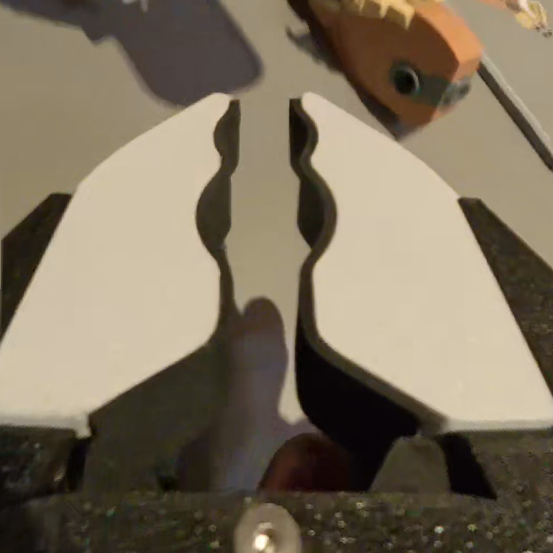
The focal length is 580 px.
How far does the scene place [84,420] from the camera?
0.07m

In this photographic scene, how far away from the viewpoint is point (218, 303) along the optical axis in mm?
79

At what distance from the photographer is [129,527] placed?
0.186 feet

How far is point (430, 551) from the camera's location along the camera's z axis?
0.06 metres

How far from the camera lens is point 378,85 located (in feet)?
0.72

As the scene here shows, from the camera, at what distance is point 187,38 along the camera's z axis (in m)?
0.20

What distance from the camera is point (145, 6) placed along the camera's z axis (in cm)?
19.9

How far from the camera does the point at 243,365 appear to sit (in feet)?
0.58

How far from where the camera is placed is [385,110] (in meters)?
0.23
